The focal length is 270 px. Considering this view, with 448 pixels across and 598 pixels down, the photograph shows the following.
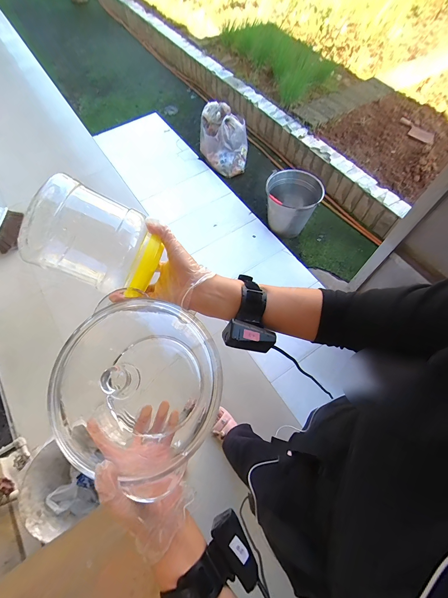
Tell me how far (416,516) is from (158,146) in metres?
2.254

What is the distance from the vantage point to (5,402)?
4.090 feet

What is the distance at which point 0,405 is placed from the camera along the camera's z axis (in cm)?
123.9

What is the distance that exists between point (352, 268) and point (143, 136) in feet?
5.789

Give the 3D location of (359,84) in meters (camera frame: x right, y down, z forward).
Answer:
(0.972, -1.537, 1.920)

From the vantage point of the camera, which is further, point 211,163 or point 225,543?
point 211,163

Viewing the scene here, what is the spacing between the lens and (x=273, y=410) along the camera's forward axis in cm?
123.6

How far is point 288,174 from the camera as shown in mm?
1503

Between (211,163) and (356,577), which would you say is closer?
(356,577)

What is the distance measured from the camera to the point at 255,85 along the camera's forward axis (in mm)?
2010

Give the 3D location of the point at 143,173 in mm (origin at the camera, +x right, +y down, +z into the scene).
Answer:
(-571, -896, 1903)

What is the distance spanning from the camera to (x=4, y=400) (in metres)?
1.250

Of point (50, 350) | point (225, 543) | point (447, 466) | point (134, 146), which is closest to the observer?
point (447, 466)

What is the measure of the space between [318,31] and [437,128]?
1.157m

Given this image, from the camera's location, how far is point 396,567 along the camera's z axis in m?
0.185

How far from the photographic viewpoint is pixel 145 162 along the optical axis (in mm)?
1915

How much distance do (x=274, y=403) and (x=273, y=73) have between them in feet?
7.107

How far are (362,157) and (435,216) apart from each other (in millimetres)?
904

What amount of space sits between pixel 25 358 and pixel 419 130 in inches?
104.30

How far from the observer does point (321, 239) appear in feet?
5.405

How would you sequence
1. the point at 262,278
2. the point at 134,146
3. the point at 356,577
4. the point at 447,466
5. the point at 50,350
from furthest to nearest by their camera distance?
the point at 134,146
the point at 262,278
the point at 50,350
the point at 356,577
the point at 447,466

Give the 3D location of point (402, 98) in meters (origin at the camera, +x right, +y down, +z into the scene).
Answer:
(1.266, -1.420, 1.894)
